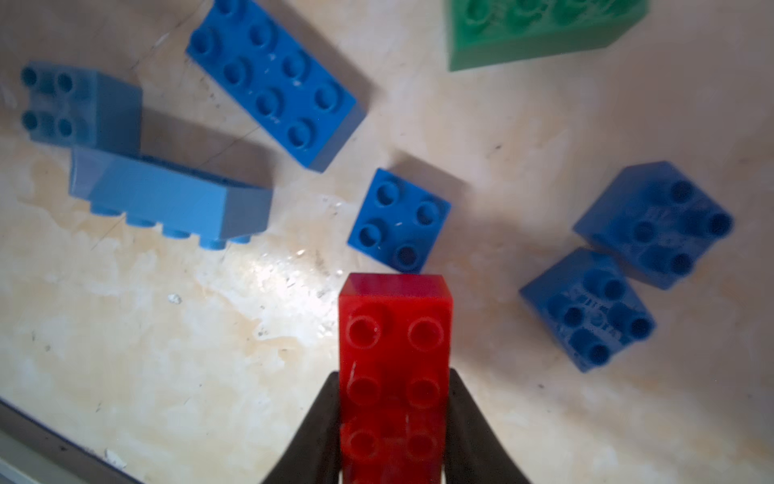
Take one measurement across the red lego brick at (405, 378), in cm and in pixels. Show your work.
Actual size ≈ 3.1 cm
Opposite edges: (339, 378), (448, 378)
Size in the image = 448 - 339 = 109 px
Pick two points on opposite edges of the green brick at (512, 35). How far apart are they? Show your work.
Actual size ≈ 6.4 cm
Opposite edges: (448, 35), (621, 35)
Size in the image = 621 - 448 = 173 px
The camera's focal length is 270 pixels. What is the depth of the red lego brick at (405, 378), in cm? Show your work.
Depth = focal length * actual size / size in the image = 270 * 3.1 / 109 = 7.7 cm
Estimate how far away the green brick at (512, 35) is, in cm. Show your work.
Depth = focal length * actual size / size in the image = 270 * 6.4 / 173 = 10.0 cm
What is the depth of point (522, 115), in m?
0.12
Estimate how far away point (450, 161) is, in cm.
11.9
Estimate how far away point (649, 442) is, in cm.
12.3
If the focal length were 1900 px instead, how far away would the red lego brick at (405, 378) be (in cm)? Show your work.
Depth = focal length * actual size / size in the image = 1900 * 3.1 / 109 = 54.0 cm
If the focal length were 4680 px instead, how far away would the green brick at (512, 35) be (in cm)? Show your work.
Depth = focal length * actual size / size in the image = 4680 * 6.4 / 173 = 173.1 cm
